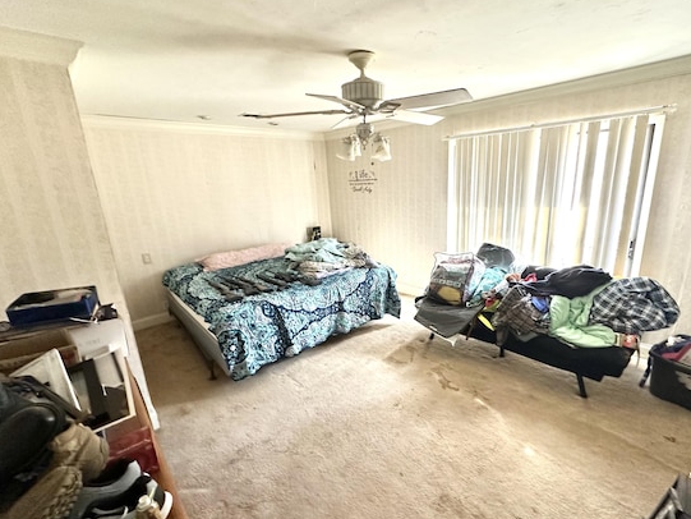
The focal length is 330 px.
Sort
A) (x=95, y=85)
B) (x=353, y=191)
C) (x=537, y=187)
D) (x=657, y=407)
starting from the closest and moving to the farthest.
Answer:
1. (x=657, y=407)
2. (x=95, y=85)
3. (x=537, y=187)
4. (x=353, y=191)

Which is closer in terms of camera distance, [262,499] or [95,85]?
[262,499]

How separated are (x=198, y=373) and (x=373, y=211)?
286 cm

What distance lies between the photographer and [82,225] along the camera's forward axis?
6.29 feet

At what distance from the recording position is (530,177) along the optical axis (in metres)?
2.97

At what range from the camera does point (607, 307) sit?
2.19m

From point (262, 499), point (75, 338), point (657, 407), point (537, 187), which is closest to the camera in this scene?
point (75, 338)

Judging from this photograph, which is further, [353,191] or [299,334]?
[353,191]

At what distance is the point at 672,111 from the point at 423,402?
266 centimetres

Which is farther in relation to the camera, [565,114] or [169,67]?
[565,114]

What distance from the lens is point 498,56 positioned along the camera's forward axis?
1.96m

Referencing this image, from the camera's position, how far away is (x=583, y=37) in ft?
5.51

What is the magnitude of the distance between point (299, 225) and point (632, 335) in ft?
13.1

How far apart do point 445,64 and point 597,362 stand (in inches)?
84.8

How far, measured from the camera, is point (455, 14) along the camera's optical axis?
4.69ft

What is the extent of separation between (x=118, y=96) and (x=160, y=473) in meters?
2.79

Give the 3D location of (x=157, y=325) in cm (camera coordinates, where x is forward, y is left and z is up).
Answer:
(386, 210, -75)

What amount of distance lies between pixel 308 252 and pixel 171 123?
2027 mm

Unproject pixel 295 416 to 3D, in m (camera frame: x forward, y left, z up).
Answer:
(2.22, 0.33, -1.06)

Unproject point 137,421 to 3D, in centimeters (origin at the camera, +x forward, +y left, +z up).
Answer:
(105, 64, -50)

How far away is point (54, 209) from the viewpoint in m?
1.84

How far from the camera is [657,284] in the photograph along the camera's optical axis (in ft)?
6.97

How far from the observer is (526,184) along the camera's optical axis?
3.01 m
